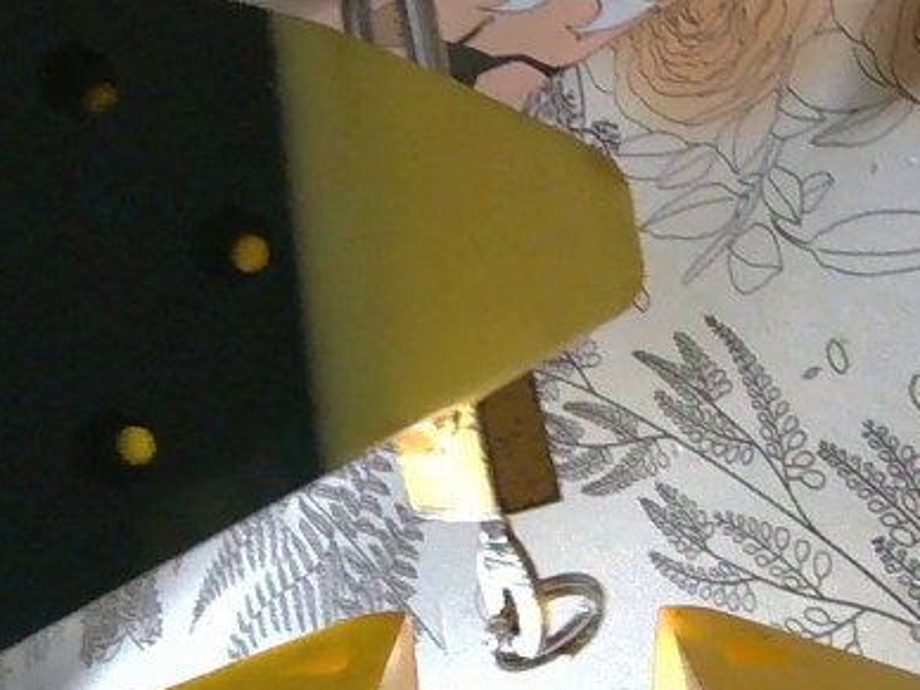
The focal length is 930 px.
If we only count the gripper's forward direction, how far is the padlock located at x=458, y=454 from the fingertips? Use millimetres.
roughly 11 mm

